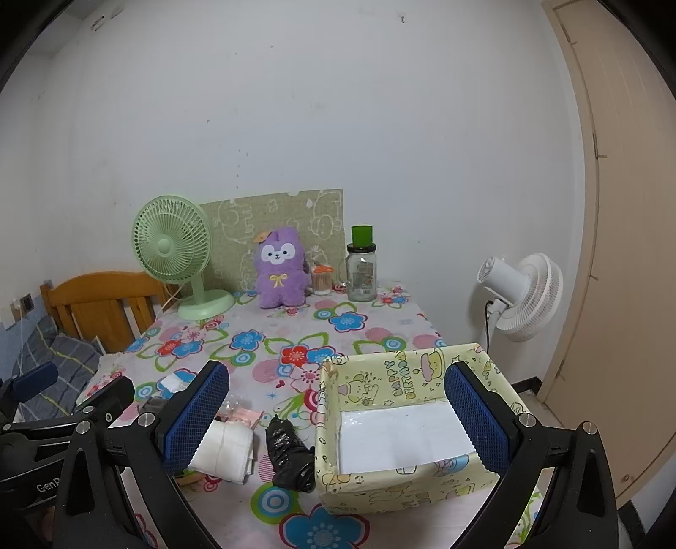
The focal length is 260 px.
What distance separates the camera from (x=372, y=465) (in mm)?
240

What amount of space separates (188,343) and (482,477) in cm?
58.3

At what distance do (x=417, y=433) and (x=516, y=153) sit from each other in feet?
3.08

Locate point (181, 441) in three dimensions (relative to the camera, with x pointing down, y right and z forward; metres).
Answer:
(0.050, -0.050, 0.063)

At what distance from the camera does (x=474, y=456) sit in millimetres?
148

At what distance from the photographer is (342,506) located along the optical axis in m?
0.16

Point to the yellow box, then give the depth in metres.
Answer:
(423,477), 0.148 metres

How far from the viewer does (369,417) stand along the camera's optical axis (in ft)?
0.99

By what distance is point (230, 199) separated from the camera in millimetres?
690

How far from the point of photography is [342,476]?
5.97 inches

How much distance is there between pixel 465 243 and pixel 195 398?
869 mm

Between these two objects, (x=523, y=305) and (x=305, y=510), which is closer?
(x=305, y=510)

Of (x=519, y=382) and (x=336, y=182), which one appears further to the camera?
(x=519, y=382)

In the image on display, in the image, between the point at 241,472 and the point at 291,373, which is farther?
the point at 291,373

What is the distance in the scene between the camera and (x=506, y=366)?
39.34 inches

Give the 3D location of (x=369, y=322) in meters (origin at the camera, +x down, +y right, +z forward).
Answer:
(0.072, 0.074, 0.570)

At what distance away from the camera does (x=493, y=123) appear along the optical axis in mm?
625

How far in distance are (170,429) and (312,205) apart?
0.71m
